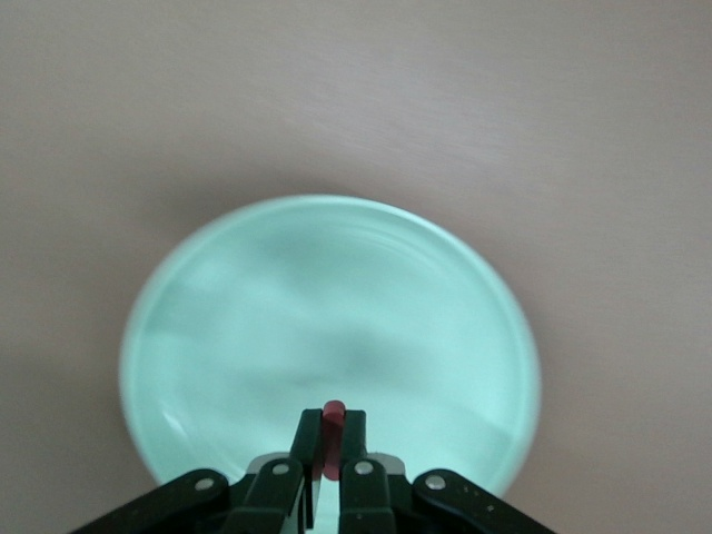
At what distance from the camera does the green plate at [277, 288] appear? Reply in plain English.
In this image, the depth of the green plate at [277, 288] is roughly 21.7 centimetres.
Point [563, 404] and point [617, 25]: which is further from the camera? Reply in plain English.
Comparing point [617, 25] and point [563, 404], the more distant object is point [563, 404].
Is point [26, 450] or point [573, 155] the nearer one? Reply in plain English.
Of the two, point [26, 450] and point [573, 155], the one nearest the camera is point [573, 155].
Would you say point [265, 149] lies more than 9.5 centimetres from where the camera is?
yes
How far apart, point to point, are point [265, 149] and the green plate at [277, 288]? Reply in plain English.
Going straight from point [265, 149] to the green plate at [277, 288] covers 6.8 centimetres.
